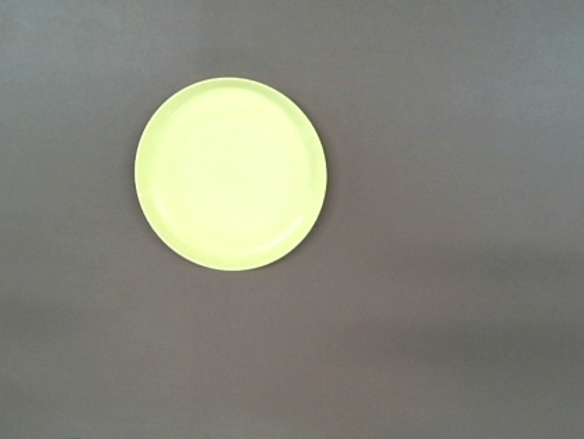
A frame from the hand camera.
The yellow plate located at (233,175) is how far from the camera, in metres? 0.53 m
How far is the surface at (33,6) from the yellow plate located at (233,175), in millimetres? 243 mm
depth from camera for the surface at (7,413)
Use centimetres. 56 cm
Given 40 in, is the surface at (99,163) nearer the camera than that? Yes
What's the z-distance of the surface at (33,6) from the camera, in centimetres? 51 cm
